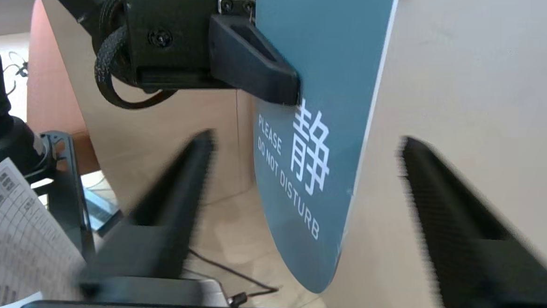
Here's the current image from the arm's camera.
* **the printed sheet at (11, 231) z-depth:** 10.4 inches
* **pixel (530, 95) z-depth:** 9.3 inches
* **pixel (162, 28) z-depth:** 5.8 inches
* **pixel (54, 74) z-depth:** 34.7 inches
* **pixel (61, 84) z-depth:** 33.4 inches
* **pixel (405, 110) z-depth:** 14.3 inches
